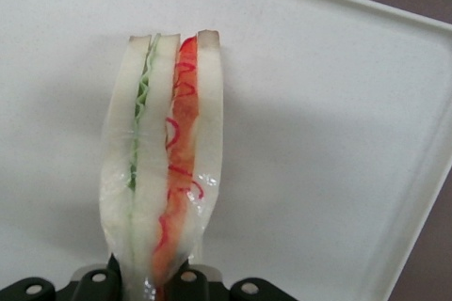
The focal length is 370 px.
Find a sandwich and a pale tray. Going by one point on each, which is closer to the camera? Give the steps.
Sandwich: at (166, 173), depth ≈ 13.0 cm
Pale tray: at (349, 118), depth ≈ 23.2 cm
Compare the depths: 13.0 < 23.2
Answer: sandwich
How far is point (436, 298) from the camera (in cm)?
27.6
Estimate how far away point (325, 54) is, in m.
0.220
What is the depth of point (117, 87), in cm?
15.7
